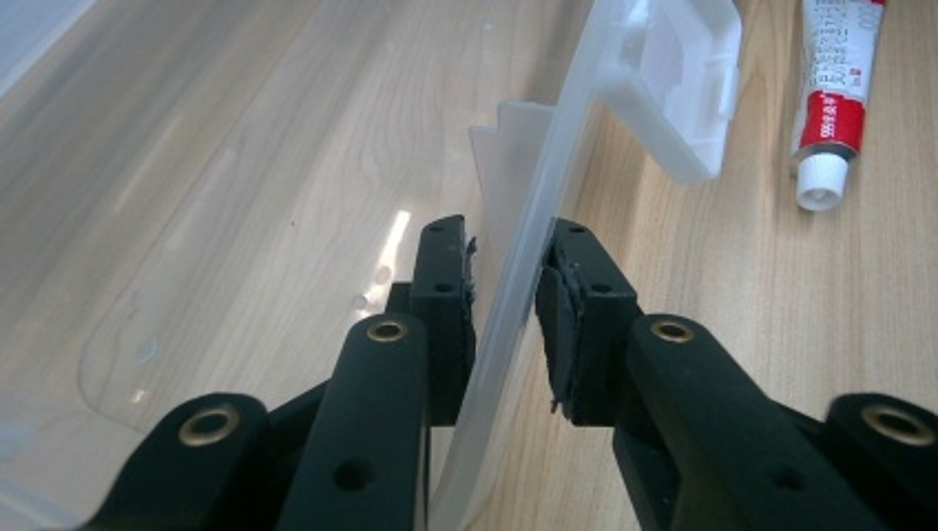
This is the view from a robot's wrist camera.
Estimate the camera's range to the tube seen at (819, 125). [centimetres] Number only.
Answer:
17.8
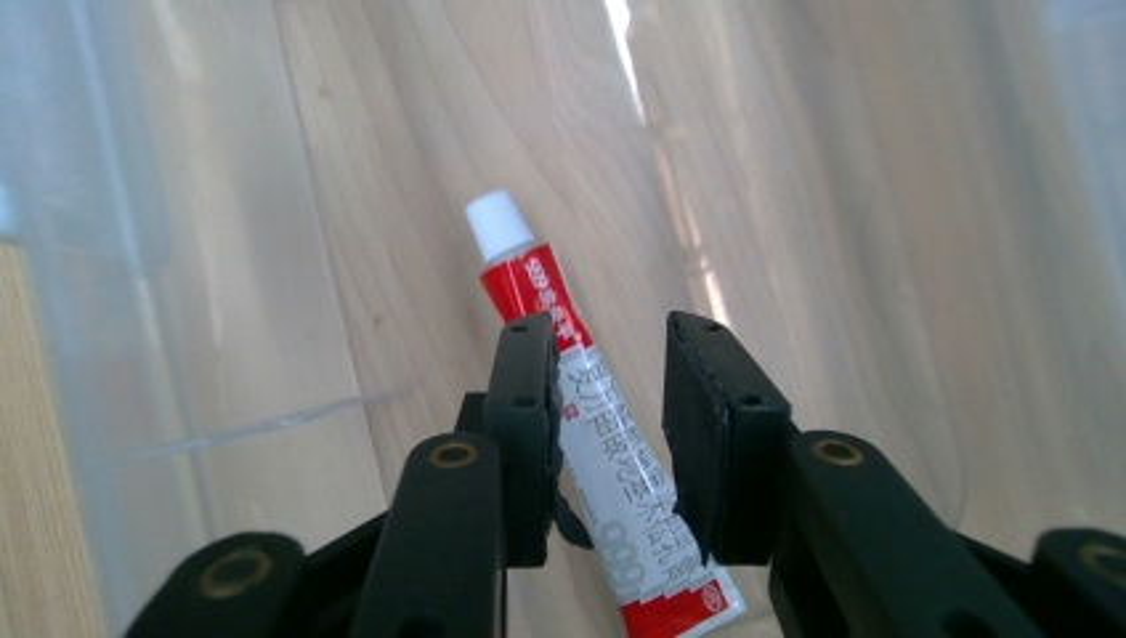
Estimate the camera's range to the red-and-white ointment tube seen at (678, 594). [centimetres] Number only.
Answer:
15.6
